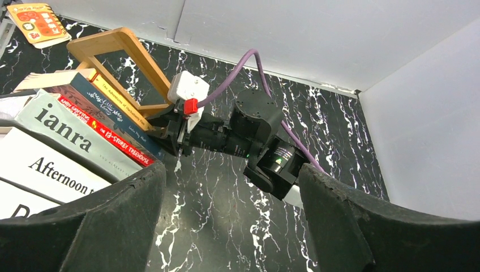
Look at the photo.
Question for the scene: gripper goes 1.1in ahead in its facing direction — is the white book seen at (35,168) still beyond it? Write 1 for yes and 0 for no. 1
Find the left/right offset of the white book seen at (35,168) relative to the tips of the gripper. No need to be exact. Use a full sentence. Measured sideways from the fingers, the position of the white book seen at (35,168) is 8in left.
